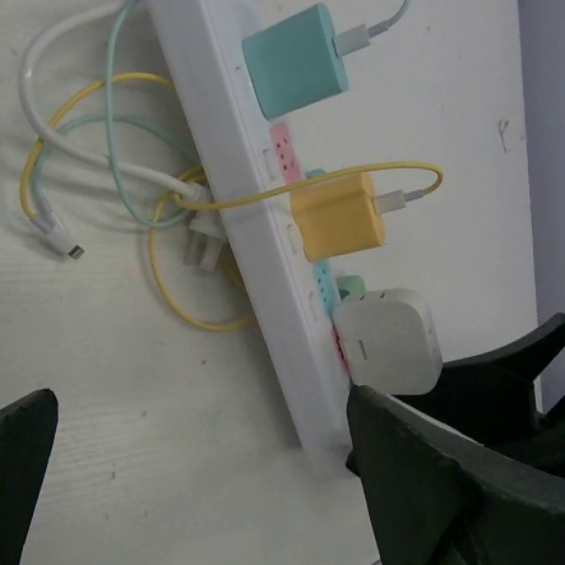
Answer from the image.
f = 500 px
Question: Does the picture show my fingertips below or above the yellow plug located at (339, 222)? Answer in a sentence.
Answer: The fingertips appear below the yellow plug located at (339, 222) in the picture.

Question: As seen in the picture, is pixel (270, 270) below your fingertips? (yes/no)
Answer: No.

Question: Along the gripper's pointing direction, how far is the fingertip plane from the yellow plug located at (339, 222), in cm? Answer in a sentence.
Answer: The along-axis distance from the fingertips to the yellow plug located at (339, 222) works out to 13.7 cm.

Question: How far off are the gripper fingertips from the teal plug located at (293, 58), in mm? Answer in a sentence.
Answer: The gap between the jaw tips and the teal plug located at (293, 58) is about 182 mm.

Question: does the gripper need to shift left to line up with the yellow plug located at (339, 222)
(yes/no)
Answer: No.

